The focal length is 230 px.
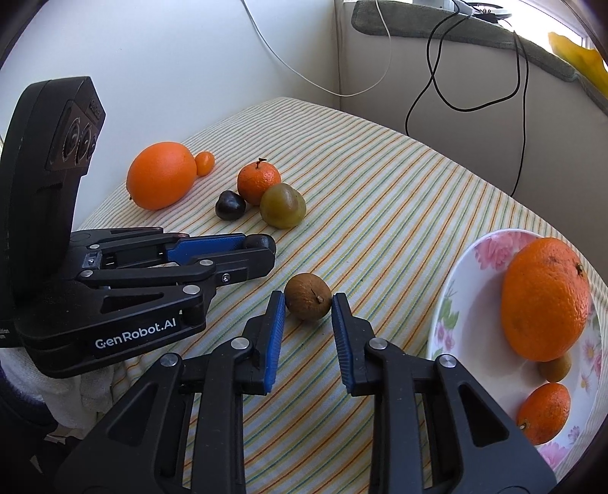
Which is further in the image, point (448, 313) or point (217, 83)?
point (217, 83)

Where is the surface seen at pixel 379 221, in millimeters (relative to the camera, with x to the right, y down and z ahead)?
(56, -14, 170)

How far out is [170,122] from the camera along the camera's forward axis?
271 mm

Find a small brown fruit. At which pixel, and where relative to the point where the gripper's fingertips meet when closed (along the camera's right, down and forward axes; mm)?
(308,301), offset (0, -5, -13)

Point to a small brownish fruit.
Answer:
(556, 367)

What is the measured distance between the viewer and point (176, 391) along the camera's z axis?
0.05 m

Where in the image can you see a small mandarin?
(544, 412)

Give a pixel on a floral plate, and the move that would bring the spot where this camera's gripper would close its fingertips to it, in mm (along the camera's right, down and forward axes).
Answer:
(467, 304), offset (89, -1, -26)

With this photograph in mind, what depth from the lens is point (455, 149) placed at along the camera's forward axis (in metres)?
0.35

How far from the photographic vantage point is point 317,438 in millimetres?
87

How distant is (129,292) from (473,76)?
18.32 inches

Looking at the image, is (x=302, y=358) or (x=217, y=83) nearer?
(x=302, y=358)

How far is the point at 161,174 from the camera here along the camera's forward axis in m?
0.18

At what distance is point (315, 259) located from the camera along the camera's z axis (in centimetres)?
15.6

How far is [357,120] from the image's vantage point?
27.1cm

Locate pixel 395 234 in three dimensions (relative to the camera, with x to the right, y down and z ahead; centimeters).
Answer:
(6.6, -0.4, 16.2)

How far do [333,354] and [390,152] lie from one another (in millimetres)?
198

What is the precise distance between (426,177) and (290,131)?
169 mm

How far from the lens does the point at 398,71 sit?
326mm

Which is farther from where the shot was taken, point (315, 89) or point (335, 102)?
point (335, 102)

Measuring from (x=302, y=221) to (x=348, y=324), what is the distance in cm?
10.1
